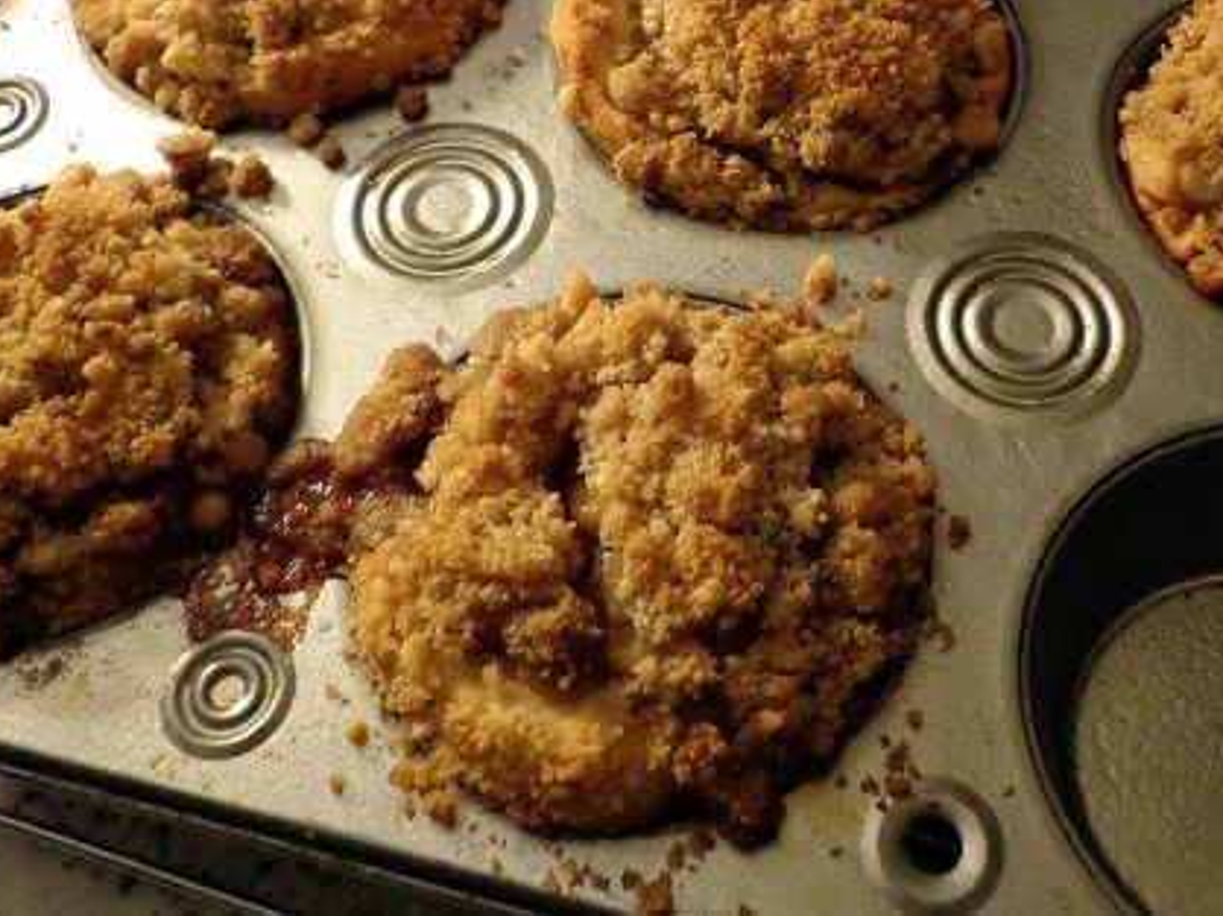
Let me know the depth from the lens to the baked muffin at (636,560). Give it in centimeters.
26.9 cm
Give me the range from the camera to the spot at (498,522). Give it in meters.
0.272 m
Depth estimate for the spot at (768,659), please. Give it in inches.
10.4 in
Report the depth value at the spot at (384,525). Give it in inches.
11.0 in
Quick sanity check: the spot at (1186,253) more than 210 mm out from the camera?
yes
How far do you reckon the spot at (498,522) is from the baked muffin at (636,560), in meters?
0.018 m
